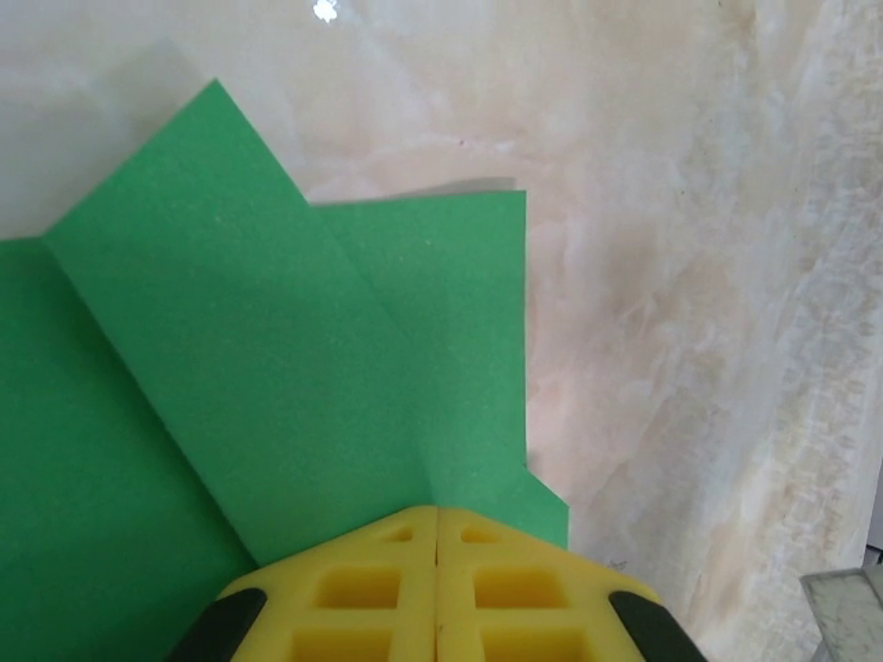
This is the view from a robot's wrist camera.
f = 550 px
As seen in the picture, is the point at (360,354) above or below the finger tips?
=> In the picture, the point at (360,354) is above the finger tips.
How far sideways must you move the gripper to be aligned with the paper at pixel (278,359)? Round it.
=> Around 0.02 m left.
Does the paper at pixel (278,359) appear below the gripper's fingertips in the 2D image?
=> No.
